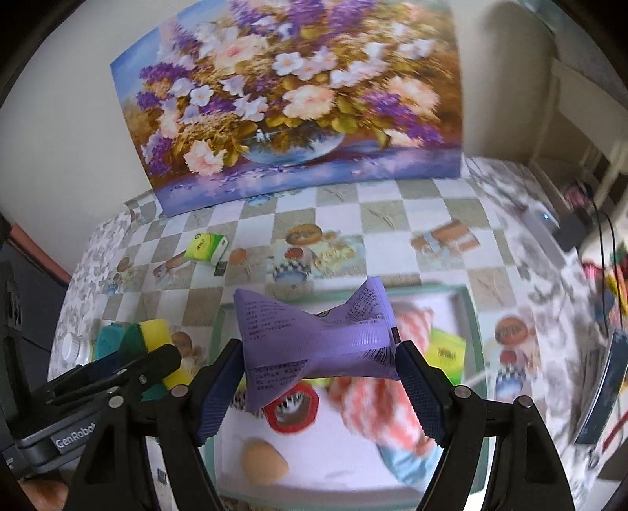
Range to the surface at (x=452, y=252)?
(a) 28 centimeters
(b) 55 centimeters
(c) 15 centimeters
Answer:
(a)
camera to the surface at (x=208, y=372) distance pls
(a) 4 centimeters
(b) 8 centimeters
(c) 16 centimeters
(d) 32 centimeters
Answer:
(b)
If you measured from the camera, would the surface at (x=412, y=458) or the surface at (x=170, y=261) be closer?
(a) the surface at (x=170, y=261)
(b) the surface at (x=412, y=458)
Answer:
(b)
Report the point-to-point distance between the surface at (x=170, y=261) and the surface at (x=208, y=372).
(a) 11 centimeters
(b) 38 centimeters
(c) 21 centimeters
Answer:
(b)
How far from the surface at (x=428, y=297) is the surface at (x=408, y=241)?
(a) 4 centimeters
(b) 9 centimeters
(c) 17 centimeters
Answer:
(b)
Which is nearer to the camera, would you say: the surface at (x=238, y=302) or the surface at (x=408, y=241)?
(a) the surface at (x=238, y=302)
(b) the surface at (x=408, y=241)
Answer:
(a)
